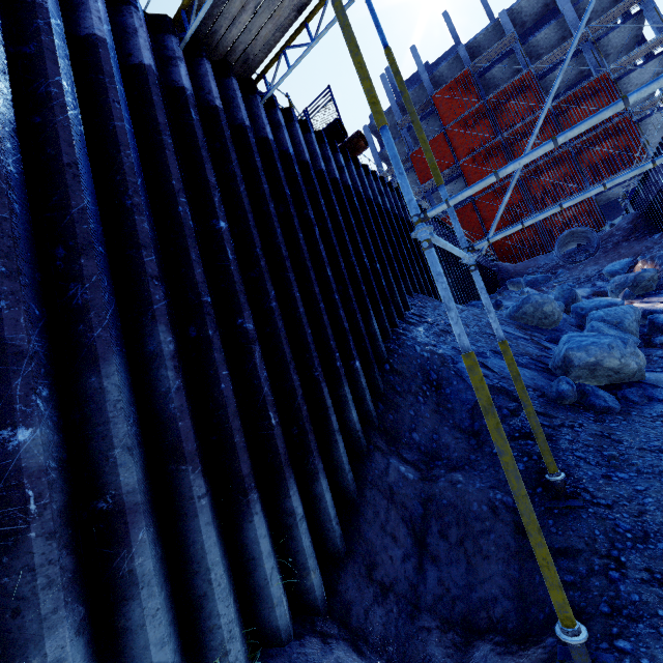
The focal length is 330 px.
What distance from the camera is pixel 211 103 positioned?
475cm

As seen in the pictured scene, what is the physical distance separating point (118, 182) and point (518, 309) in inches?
363

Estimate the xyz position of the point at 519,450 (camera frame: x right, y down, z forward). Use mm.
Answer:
(2357, 1487, 4156)

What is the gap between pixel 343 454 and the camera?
14.2 ft

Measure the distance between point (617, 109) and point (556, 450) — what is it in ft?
11.7

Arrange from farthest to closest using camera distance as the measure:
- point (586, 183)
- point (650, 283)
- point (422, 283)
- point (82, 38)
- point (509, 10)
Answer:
point (509, 10) > point (586, 183) > point (650, 283) > point (422, 283) > point (82, 38)

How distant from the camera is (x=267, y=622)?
2912 millimetres

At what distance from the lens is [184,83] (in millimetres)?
4379

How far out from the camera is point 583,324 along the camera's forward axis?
9.56 meters

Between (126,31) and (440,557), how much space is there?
7.07m

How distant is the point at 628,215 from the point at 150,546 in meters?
27.6

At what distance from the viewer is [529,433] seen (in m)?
4.36

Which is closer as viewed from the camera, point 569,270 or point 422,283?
point 422,283

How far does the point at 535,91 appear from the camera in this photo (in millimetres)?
28516

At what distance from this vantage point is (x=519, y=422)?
15.1 ft

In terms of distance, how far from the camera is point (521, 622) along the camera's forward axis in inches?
110

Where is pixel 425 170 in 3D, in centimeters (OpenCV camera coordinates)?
(970, -1667, 3431)

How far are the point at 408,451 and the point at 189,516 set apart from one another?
3.12 m

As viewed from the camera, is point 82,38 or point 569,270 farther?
point 569,270

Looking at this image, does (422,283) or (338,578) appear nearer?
(338,578)

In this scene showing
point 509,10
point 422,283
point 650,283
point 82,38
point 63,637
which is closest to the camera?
point 63,637

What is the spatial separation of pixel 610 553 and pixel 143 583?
3666 millimetres

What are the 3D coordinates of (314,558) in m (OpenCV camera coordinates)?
(-0.18, 2.36, 3.44)
